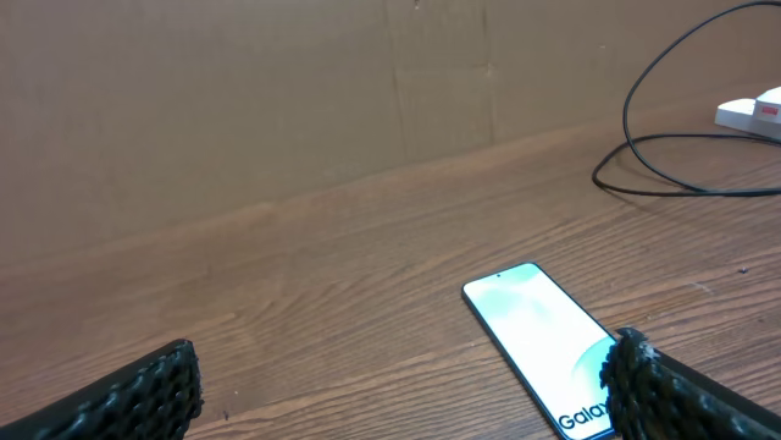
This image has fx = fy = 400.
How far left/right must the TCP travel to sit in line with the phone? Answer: right: 0.119 metres
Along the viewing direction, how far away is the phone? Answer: 0.290 metres
